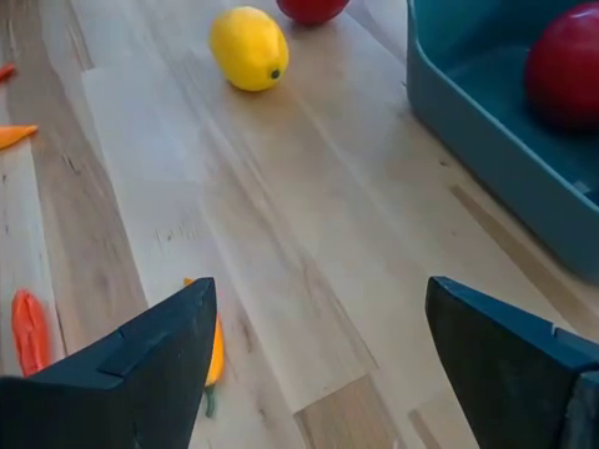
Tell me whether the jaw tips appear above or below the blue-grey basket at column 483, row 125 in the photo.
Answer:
Below
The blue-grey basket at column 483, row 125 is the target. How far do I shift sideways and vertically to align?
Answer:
8.6 centimeters right, 3.1 centimeters up
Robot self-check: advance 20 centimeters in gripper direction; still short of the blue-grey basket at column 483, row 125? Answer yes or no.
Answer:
No
